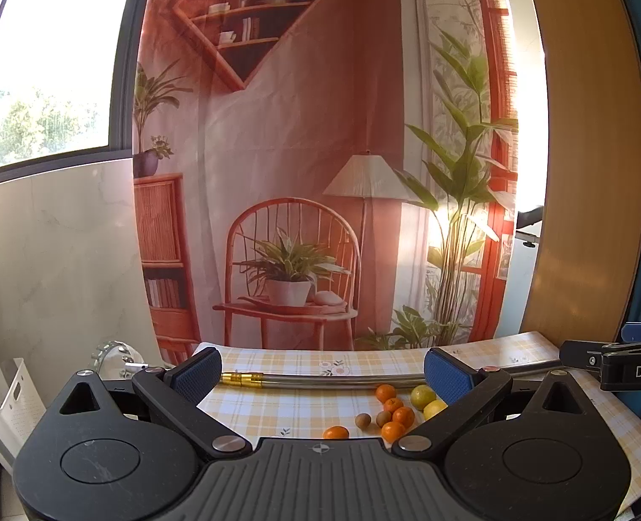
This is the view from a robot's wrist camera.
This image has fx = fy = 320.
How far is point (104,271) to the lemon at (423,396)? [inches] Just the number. 48.4
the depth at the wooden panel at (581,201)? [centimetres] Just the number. 60.4
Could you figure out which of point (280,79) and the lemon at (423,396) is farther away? point (280,79)
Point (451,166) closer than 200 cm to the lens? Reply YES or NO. YES
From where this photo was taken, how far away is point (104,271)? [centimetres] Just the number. 107.1
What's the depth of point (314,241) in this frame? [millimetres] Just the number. 925
